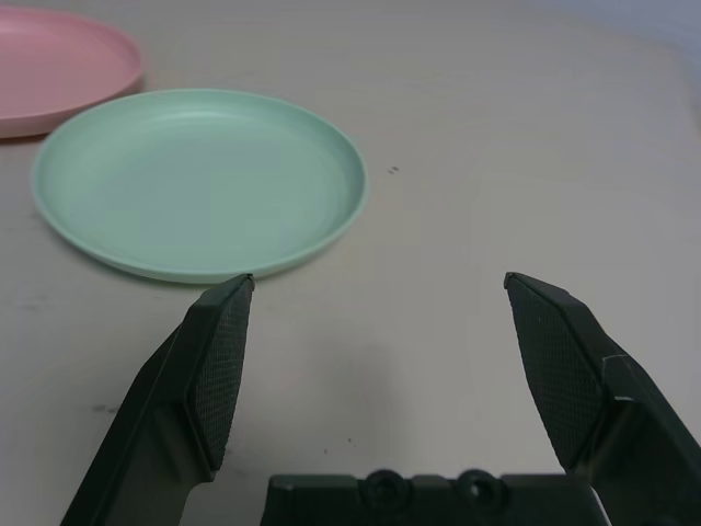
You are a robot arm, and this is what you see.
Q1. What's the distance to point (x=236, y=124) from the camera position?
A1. 314 mm

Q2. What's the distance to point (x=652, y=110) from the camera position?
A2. 433 mm

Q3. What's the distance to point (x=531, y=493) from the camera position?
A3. 60 mm

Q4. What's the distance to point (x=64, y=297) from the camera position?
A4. 196 mm

